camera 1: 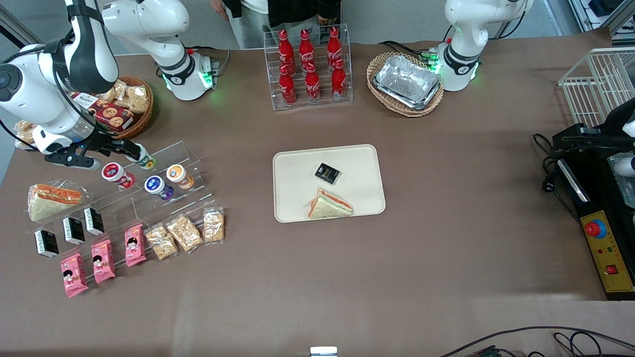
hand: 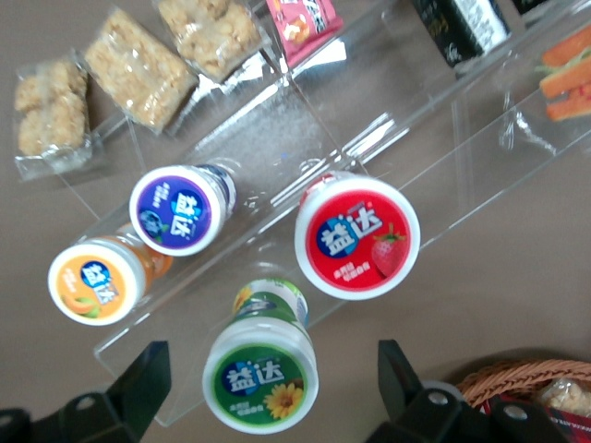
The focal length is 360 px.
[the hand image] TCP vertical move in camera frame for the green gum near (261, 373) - Down.
